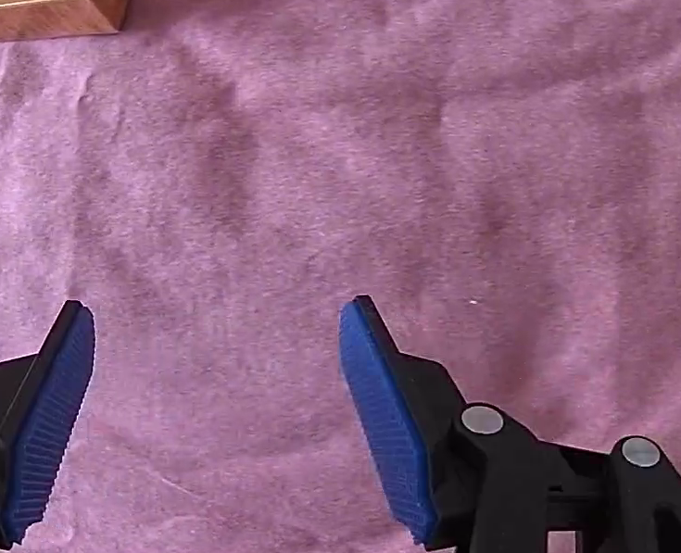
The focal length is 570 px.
depth from camera for the spot at pixel x=595, y=439
Options: 24.3 centimeters | 15.0 centimeters | 9.2 centimeters | 5.7 centimeters

24.3 centimeters

What is the distance between the spot at pixel x=488, y=328 and the spot at pixel x=18, y=284, measured point to point?
Options: 61.0 centimeters | 23.2 centimeters | 37.6 centimeters

23.2 centimeters

Estimate, in the real 3D scene, the distance from the spot at pixel x=590, y=219 to the spot at pixel x=466, y=0.
Options: 6.2 centimeters | 11.8 centimeters

11.8 centimeters

Where along the depth axis is the spot at pixel x=488, y=328, counting from the camera?
Options: 15.9 centimeters | 24.6 centimeters

24.6 centimeters

What is the depth value of the spot at pixel x=466, y=0?
Options: 24.7 centimeters | 8.9 centimeters | 14.8 centimeters | 5.3 centimeters

24.7 centimeters

How far are the spot at pixel x=166, y=393 and the spot at pixel x=595, y=439 from each other?
Options: 135.1 centimeters | 38.2 centimeters | 20.3 centimeters | 71.8 centimeters

20.3 centimeters

what is distance of the spot at pixel x=119, y=33 to the camera
Options: 25.8 centimeters | 40.8 centimeters

25.8 centimeters

distance from camera to the spot at pixel x=166, y=393?
Options: 25.5 centimeters | 52.6 centimeters | 36.6 centimeters

25.5 centimeters

